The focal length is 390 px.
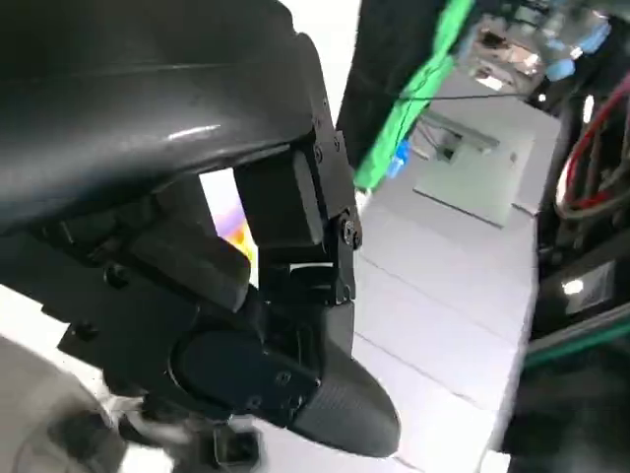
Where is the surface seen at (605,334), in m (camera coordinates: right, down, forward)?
(2.192, 0.743, 2.941)

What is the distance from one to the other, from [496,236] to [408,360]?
34.92 inches

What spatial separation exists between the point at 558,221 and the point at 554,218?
11.6cm

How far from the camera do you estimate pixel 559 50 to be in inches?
43.89

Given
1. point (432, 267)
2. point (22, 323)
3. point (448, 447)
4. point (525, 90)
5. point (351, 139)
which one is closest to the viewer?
point (22, 323)

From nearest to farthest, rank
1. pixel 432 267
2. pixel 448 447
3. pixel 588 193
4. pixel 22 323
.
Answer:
pixel 22 323 → pixel 448 447 → pixel 432 267 → pixel 588 193

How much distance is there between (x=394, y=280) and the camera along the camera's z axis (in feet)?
6.033

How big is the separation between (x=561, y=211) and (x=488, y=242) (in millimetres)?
2831

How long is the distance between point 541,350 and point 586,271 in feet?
2.697

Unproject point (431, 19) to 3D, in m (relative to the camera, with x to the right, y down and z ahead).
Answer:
(0.195, -0.385, 0.673)

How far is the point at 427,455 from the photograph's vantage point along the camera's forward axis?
1492 millimetres

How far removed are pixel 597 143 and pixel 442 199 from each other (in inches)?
175.96

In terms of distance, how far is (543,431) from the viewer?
10.310 feet

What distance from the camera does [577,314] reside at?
3.354 meters

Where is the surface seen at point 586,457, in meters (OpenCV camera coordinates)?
(1.904, 1.579, 2.744)

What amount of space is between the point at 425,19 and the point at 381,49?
0.104 metres

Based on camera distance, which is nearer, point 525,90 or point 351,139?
point 351,139

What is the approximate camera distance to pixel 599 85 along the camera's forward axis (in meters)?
4.902

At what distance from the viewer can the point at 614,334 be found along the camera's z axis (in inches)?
114.72

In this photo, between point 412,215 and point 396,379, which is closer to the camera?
point 396,379

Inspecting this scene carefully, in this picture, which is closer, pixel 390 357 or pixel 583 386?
pixel 390 357

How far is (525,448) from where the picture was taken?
3.199 m

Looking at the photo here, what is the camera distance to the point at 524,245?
6.874 feet
